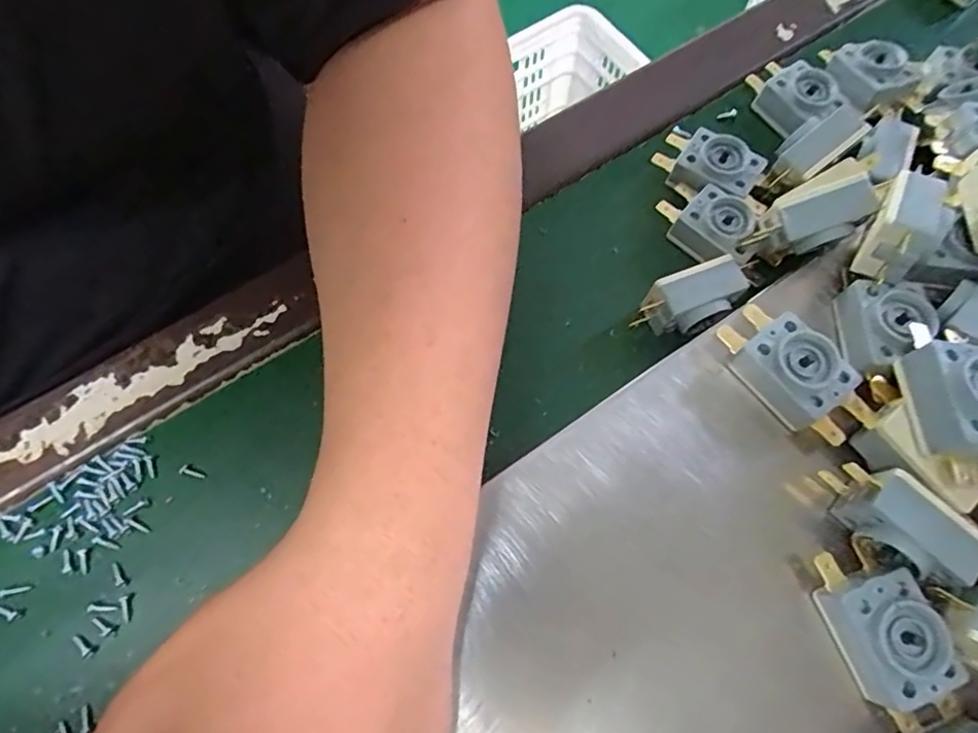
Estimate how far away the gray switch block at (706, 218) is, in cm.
26.5
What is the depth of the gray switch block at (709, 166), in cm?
27.6
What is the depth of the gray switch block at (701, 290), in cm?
25.0
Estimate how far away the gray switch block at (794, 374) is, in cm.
21.4
